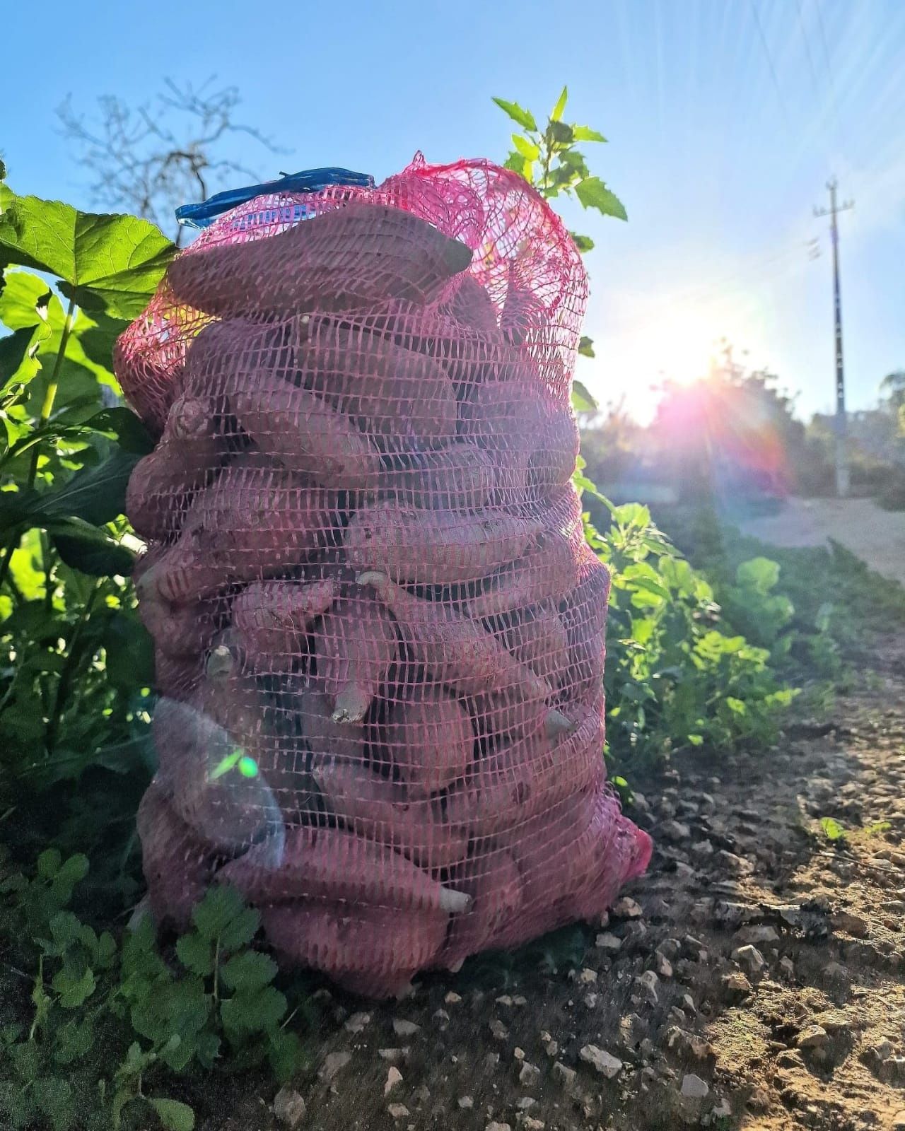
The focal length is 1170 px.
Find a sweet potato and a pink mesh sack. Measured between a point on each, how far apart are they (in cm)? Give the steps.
Sweet potato: pixel (322, 265), depth ≈ 78.5 cm
Pink mesh sack: pixel (377, 575), depth ≈ 75.8 cm
Offset in the image plane ≈ 21.1 cm
Depth offset = 78.5 - 75.8 = 2.7 cm
Distance = √(offset in the image plane² + depth offset²) = √(21.1² + 2.7²) = 21.3 cm
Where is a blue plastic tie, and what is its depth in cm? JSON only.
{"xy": [269, 186], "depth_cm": 84.4}
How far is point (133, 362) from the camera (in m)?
0.876
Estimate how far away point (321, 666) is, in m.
0.764
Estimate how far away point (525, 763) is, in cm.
79.9
